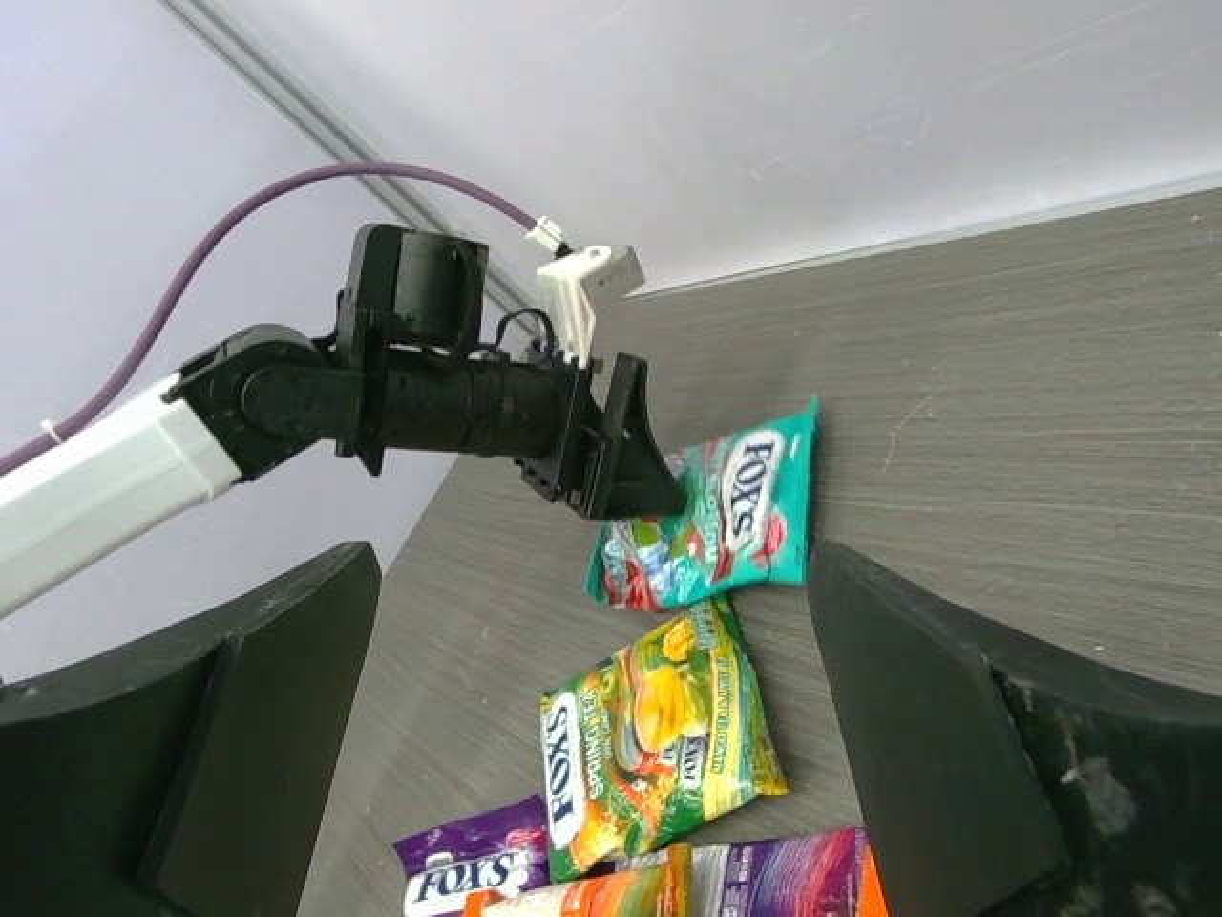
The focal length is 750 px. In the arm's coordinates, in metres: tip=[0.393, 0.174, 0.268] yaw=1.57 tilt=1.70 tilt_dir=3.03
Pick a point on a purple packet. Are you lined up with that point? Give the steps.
Purple packet: pixel (478, 879)
Where the gripper would land if lowered vertically: (1026, 916)
Offset right in the picture ≈ -0.279 m
Offset up in the picture ≈ 0.075 m
Picture right, in the arm's axes = (cos(yaw), sin(yaw)) = (cos(1.57), sin(1.57)) = (0.001, 1.000)
Picture up, in the arm's axes = (-sin(yaw), cos(yaw)) = (-1.000, 0.001)
Move = offset right × picture right + offset up × picture up = -0.279 × (0.001, 1.000) + 0.075 × (-1.000, 0.001) = (-0.075, -0.279) m
Target = tip + move = (0.393, 0.174) + (-0.075, -0.279) = (0.318, -0.105) m
Distance to move = √((-0.075)² + (-0.279)²) = 0.289 m
Lined up (within 0.02 m)? 0.289 ≥ 0.02, so no
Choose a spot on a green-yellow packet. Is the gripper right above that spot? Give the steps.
Green-yellow packet: pixel (659, 736)
Where the gripper would land if lowered vertically: (1026, 916)
Offset right in the picture ≈ -0.138 m
Offset up in the picture ≈ 0.110 m
Picture right, in the arm's axes = (cos(yaw), sin(yaw)) = (cos(1.57), sin(1.57)) = (0.001, 1.000)
Picture up, in the arm's axes = (-sin(yaw), cos(yaw)) = (-1.000, 0.001)
Move = offset right × picture right + offset up × picture up = -0.138 × (0.001, 1.000) + 0.110 × (-1.000, 0.001) = (-0.110, -0.138) m
Target = tip + move = (0.393, 0.174) + (-0.110, -0.138) = (0.283, 0.036) m
Distance to move = √((-0.110)² + (-0.138)²) = 0.176 m
Lined up (within 0.02 m)? 0.176 ≥ 0.02, so no
